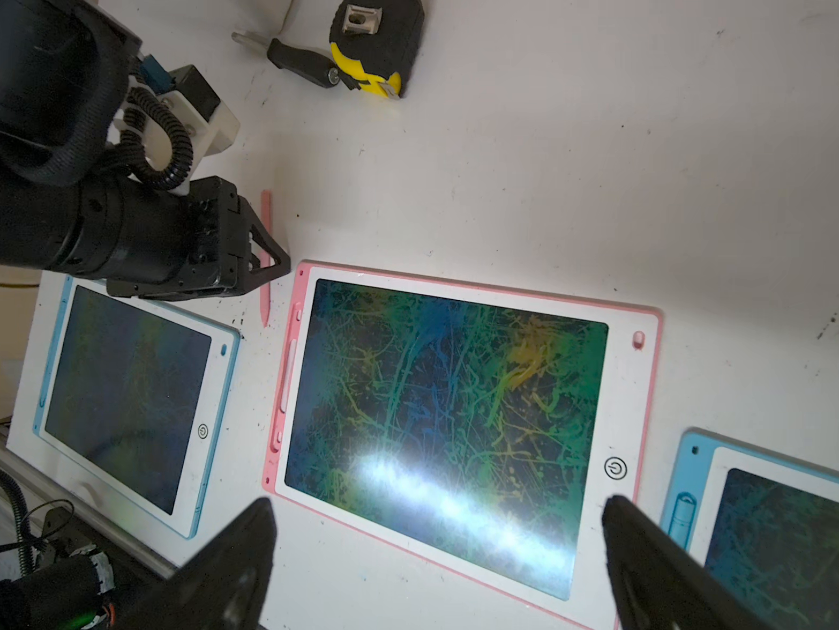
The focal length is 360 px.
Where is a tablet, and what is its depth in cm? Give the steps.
Pixel: (460, 414)
Opposite edges: (272, 418), (637, 474)
Size in pixels = √((637 - 272)² + (474 - 418)²) = 369 px
Physical size ≈ 28.0 cm
Distance from the camera = focal length × physical size / size in pixels = 360 × 28.0 / 369 = 27.3 cm
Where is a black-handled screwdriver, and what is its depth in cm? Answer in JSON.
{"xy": [303, 61], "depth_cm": 31.1}
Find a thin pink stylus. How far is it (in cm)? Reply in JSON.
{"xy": [267, 195], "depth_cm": 33.6}
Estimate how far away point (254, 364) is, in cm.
32.6
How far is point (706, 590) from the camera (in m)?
0.07
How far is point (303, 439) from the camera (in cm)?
29.9
